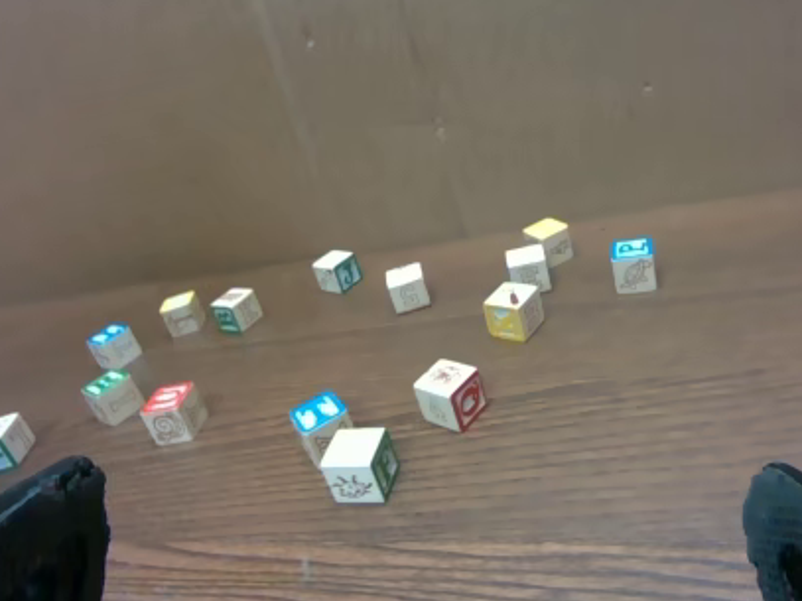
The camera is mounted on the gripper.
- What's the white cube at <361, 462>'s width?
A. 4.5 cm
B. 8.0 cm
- A. 4.5 cm
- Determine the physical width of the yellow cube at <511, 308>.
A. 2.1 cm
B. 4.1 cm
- B. 4.1 cm
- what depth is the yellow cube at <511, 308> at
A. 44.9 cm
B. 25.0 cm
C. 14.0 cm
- A. 44.9 cm
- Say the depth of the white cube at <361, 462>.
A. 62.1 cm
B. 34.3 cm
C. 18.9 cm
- B. 34.3 cm
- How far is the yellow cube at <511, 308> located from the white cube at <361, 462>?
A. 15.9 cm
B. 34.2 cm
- A. 15.9 cm
